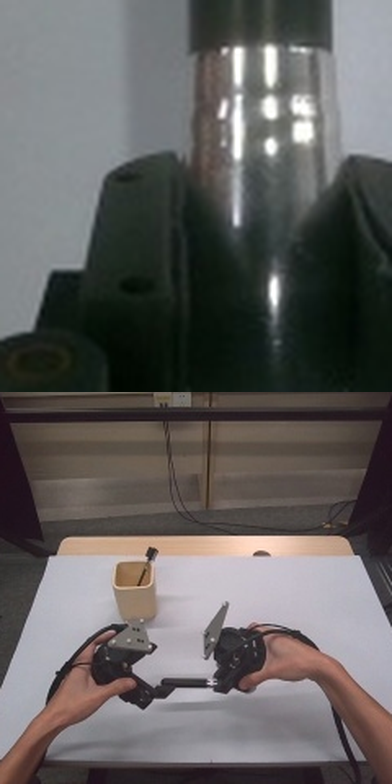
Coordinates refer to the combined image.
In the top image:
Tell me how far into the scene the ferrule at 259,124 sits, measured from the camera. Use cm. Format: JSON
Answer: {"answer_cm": 7.9}
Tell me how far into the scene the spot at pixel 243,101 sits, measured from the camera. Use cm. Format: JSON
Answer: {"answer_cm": 7.9}
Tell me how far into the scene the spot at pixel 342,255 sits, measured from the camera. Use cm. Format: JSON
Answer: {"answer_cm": 8.7}
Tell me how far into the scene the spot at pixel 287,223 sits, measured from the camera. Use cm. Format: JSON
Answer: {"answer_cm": 8.3}
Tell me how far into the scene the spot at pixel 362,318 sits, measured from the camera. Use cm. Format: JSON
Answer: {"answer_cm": 8.5}
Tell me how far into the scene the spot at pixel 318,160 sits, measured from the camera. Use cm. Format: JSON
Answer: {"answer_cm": 8.2}
